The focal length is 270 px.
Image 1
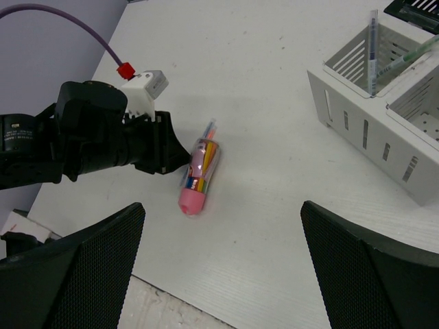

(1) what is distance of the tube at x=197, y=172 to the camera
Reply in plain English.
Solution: The tube at x=197, y=172 sits about 18.1 in away.
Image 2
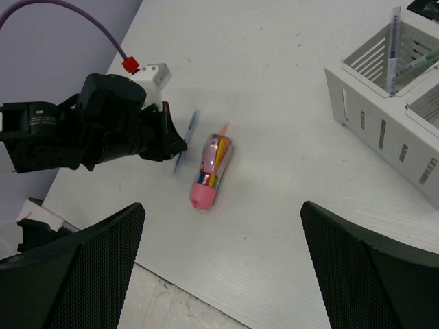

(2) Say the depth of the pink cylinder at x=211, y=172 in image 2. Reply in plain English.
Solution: Around 18.0 in.
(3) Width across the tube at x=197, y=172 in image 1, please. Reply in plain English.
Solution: Probably around 1.7 in.
